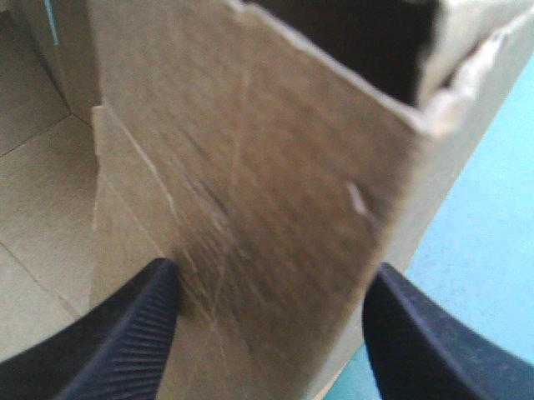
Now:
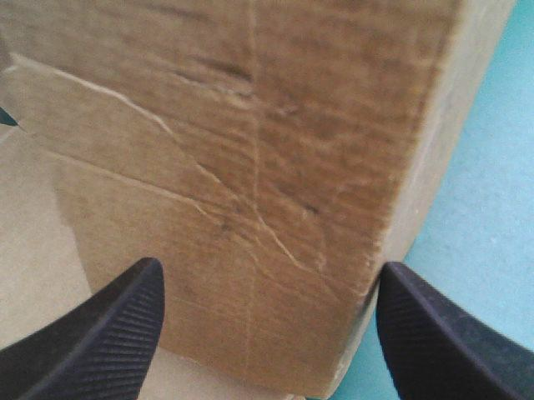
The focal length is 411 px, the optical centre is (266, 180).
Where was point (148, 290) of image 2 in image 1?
on the gripper
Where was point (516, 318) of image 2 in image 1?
out of view
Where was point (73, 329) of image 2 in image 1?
on the gripper
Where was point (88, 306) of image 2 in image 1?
on the gripper
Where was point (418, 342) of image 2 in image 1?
on the gripper
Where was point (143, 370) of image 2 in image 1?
on the gripper
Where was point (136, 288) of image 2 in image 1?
on the gripper
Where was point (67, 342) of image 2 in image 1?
on the gripper
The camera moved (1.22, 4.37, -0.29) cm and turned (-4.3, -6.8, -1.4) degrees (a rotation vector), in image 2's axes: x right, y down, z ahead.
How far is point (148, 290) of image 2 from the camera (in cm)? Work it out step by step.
In image 1: it moves with the camera, so can't triangulate
Depth by eye: about 10.6 cm
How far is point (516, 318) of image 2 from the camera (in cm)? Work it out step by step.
In image 1: out of view, so can't triangulate
Depth by eye: about 19.8 cm
